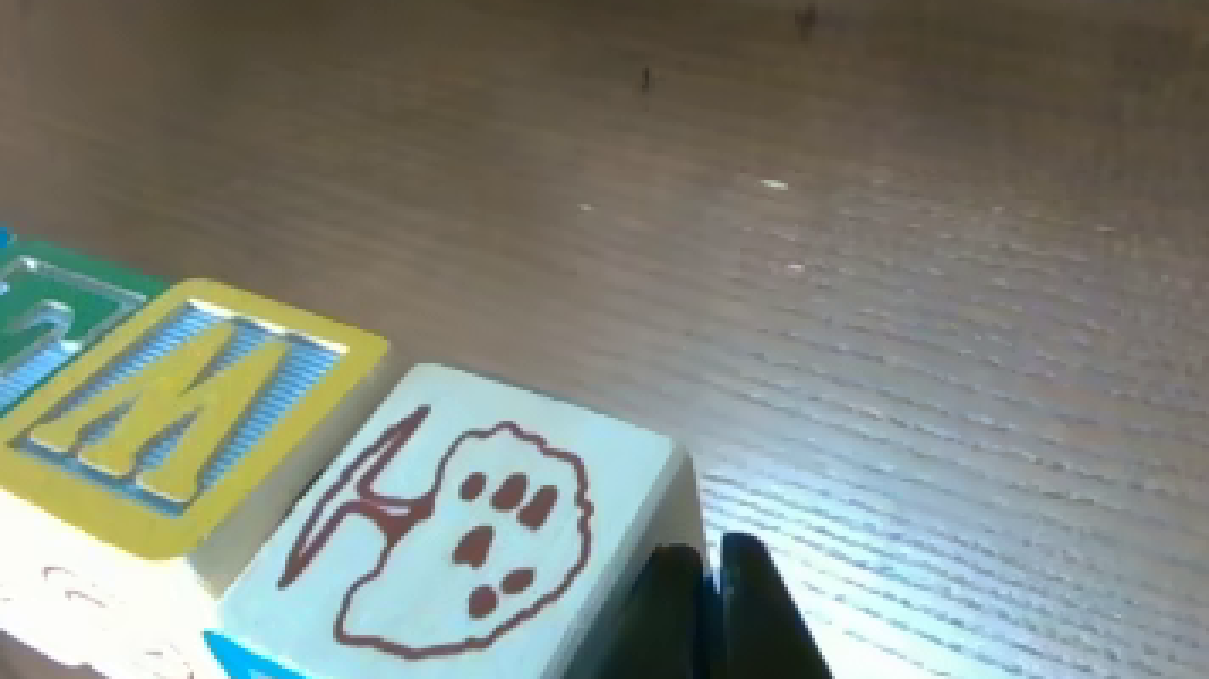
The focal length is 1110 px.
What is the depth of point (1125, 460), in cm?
20.2
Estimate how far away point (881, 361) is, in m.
0.22
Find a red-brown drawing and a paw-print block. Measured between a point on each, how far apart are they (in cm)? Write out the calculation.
Red-brown drawing: at (487, 541), depth ≈ 9.1 cm
Paw-print block: at (432, 585), depth ≈ 8.9 cm
Offset across the image ≈ 0.5 cm
Depth offset = 9.1 − 8.9 = 0.2 cm
Straight-line distance = √(offset across the image² + depth offset²) = √(0.5² + 0.2²) = 0.5 cm
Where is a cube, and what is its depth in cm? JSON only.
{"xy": [137, 473], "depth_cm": 10.1}
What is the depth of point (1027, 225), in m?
0.21
